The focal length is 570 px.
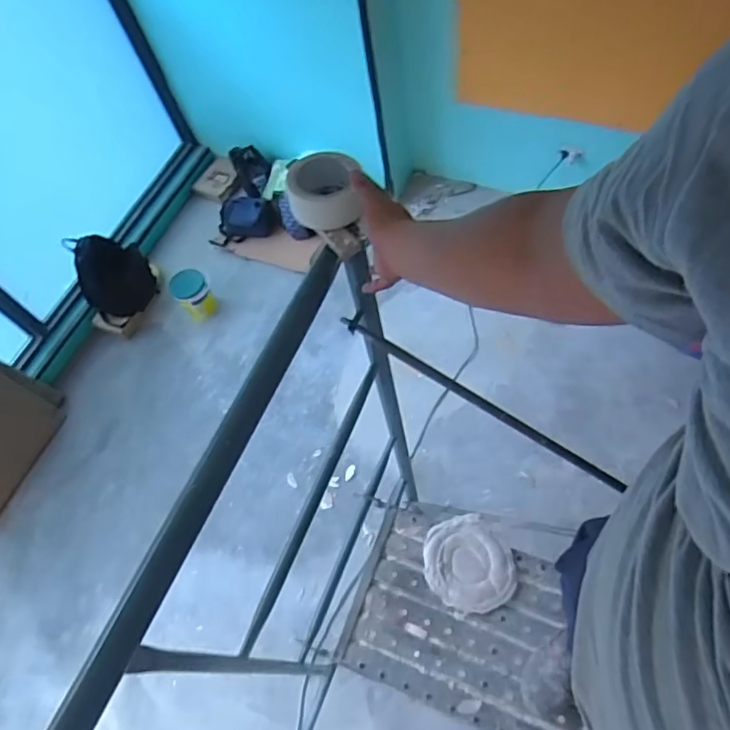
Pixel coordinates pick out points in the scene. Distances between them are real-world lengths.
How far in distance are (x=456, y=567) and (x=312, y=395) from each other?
129.7cm

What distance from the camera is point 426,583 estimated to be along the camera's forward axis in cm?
128.9

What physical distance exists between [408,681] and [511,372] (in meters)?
1.36

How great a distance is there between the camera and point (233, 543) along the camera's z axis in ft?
7.26

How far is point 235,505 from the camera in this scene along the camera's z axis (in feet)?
7.42

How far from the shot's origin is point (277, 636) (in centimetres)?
203.7

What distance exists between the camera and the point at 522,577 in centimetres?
125.9

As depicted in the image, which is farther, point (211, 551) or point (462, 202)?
point (462, 202)

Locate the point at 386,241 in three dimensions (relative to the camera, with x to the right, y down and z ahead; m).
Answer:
(0.024, -0.140, 0.642)

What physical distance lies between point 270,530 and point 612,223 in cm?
214.1

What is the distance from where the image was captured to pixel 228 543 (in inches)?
87.14

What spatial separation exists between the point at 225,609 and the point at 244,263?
157.6 cm

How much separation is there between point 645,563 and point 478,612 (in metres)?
0.97

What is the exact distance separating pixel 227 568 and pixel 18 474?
104.6 centimetres

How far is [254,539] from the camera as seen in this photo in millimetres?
2216

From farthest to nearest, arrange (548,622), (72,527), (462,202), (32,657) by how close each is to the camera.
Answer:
(462,202)
(72,527)
(32,657)
(548,622)

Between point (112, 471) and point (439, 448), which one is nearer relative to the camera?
point (439, 448)

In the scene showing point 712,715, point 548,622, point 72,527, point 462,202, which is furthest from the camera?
point 462,202

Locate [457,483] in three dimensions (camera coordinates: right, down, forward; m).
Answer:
(0.357, 0.457, 2.193)

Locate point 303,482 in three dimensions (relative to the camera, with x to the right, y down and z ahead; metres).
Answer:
(-0.246, 0.470, 2.283)

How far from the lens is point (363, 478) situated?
2.27 m

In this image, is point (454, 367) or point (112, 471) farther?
point (112, 471)

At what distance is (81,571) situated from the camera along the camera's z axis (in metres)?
2.31
